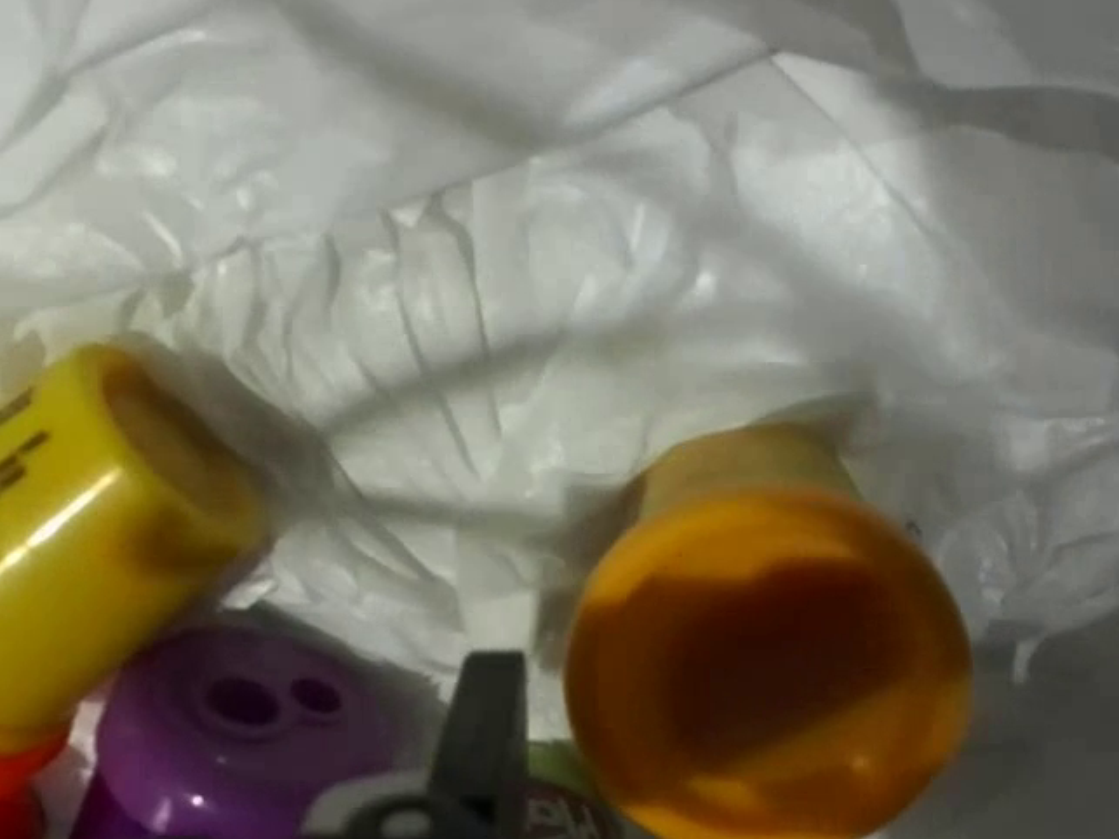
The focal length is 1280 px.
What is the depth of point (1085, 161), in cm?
18.1
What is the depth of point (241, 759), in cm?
18.5
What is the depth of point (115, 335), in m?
0.187
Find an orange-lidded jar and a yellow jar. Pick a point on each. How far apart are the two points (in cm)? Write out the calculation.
Orange-lidded jar: pixel (766, 672), depth ≈ 16.1 cm
Yellow jar: pixel (18, 550), depth ≈ 17.1 cm
Difference in the image plane ≈ 10.0 cm
Depth difference = 17.1 − 16.1 = 1.0 cm
Distance = √(difference in the image plane² + depth difference²) = √(10.0² + 1.0²) = 10.0 cm
